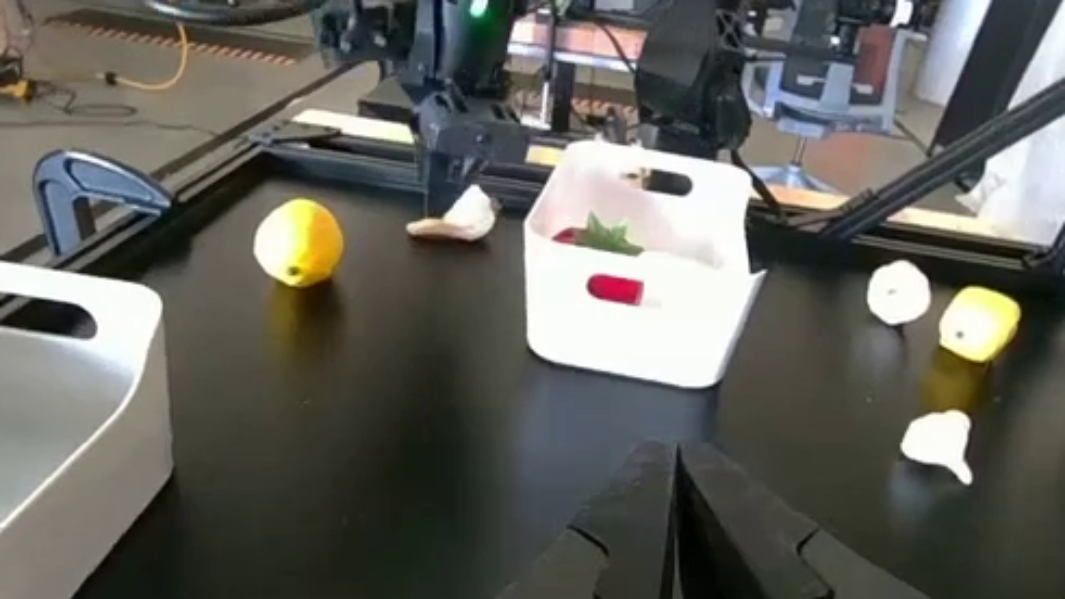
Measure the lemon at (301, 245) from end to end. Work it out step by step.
Real span ≈ 5.2 cm
Opposite edges: (270, 213), (331, 275)
Apparent span = √((331 − 270)² + (275 − 213)²) = 87 px
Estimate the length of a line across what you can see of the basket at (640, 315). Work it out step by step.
Real span ≈ 12.8 cm
Opposite edges: (526, 242), (759, 285)
Apparent span = √((759 − 526)² + (285 − 242)²) = 237 px
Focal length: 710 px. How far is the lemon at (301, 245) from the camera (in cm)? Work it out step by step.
Distance = focal length × real span ÷ apparent span = 710 × 5.2 ÷ 87 = 42.4 cm
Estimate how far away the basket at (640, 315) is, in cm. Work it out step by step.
Distance = focal length × real span ÷ apparent span = 710 × 12.8 ÷ 237 = 38.3 cm
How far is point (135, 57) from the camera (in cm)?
364.1
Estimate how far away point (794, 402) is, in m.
0.425
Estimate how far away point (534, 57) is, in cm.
155.7
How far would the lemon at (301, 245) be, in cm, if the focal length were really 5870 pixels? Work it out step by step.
Distance = focal length × real span ÷ apparent span = 5870 × 5.2 ÷ 87 = 350.9 cm
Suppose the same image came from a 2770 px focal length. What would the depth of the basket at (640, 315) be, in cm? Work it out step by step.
Distance = focal length × real span ÷ apparent span = 2770 × 12.8 ÷ 237 = 149.6 cm
